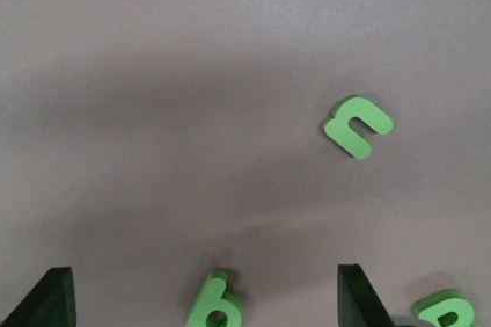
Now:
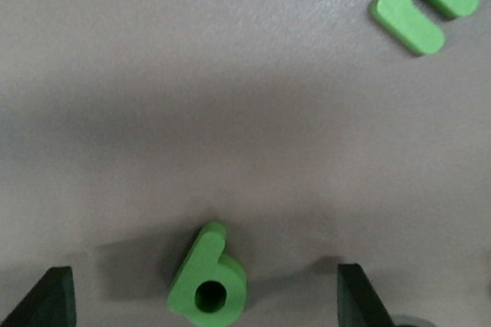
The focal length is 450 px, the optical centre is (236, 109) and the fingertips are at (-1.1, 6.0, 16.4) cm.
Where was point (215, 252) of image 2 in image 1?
[220, 290]
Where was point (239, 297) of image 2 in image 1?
[237, 321]
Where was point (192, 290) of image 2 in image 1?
[204, 316]
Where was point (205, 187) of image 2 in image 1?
[211, 244]
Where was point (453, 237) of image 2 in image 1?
[383, 275]
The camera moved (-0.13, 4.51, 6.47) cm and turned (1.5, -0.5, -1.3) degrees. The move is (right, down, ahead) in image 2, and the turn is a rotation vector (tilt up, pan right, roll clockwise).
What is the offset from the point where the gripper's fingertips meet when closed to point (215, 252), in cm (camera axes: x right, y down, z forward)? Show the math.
In image 1: (220, 290)
Lens distortion: small
Corrected for the turn = (220, 290) rotated by (-1.5, 0.5, 1.3) degrees = (219, 303)
Shift in y = 303 - 252 = 51 px
Pixels from centre = 303 - 109 = 194 px
Depth = (focal length · move down - pixels from centre · move ahead) / shift = (450 · 4.51 - 194 · 6.47) / 51 = (2029.5 - 1255.18) / 51 = 774.32 / 51 = 15.2 cm
Right of the camera = (x - centre x) · depth / focal length = (215 - 236) · 15.2 / 450 = -0.7 cm
Down from the camera = (y - centre y) · depth / focal length = (252 - 109) · 15.2 / 450 = 4.8 cm
From the fingertips = (right, down, depth) - fingertips = (-0.7, 4.8, 15.2) - (-1.1, 6.0, 16.4) = (0.4, -1.2, -1.2) cm
Is that point where the fingertips would close? maybe
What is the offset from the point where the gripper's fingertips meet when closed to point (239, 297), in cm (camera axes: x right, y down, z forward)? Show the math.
In image 1: (237, 321)
Lens distortion: small
Corrected for the turn = (237, 321) rotated by (-1.5, 0.5, 1.3) degrees = (236, 336)
Shift in y = 336 - 297 = 39 px
Pixels from centre = 336 - 109 = 227 px
Depth = (focal length · move down - pixels from centre · move ahead) / shift = (450 · 4.51 - 227 · 6.47) / 39 = (2029.5 - 1468.69) / 39 = 560.81 / 39 = 14.4 cm
Right of the camera = (x - centre x) · depth / focal length = (239 - 236) · 14.4 / 450 = 0.1 cm
Down from the camera = (y - centre y) · depth / focal length = (297 - 109) · 14.4 / 450 = 6.0 cm
From the fingertips = (right, down, depth) - fingertips = (0.1, 6.0, 14.4) - (-1.1, 6.0, 16.4) = (1.2, 0.0, -2.0) cm
Is that point where the fingertips would close? yes
